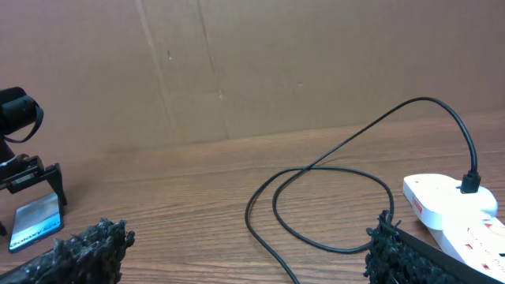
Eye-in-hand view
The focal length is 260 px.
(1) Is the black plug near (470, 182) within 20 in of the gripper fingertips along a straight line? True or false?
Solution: true
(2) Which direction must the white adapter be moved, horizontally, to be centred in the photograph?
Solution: left
